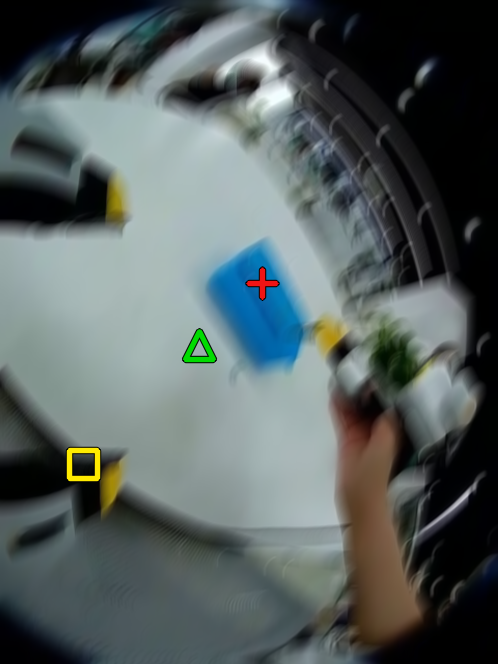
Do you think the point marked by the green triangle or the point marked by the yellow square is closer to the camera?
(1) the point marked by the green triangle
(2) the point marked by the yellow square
2
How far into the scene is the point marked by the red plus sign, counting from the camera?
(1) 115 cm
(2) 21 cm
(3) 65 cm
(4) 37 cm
4
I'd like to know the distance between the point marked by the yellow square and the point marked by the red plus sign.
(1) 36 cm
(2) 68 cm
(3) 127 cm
1
